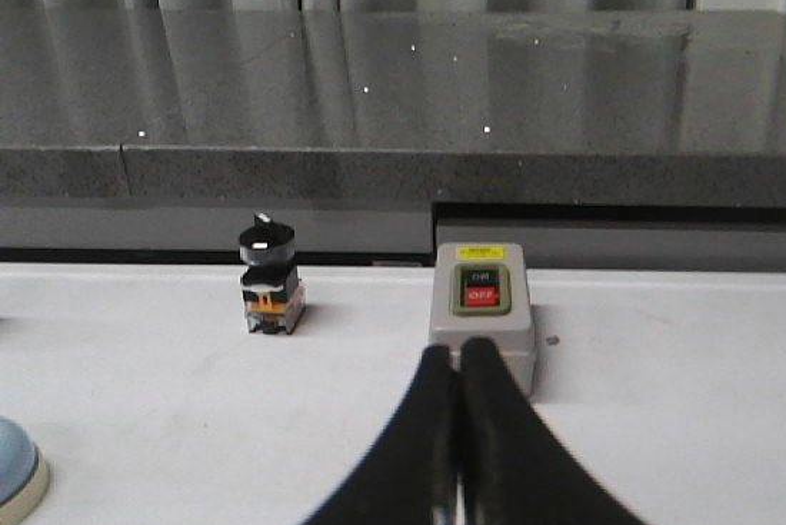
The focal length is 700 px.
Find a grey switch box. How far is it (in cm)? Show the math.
Pixel: (480, 298)
Edge pixels: (430, 319), (532, 319)
Apparent size = 532 - 430 = 102 px
Physical size: about 5.6 cm
Depth = focal length * physical size / apparent size = 700 * 5.6 / 102 = 38.4 cm
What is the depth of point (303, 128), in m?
0.542
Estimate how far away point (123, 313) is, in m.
0.483
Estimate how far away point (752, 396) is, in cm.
39.7
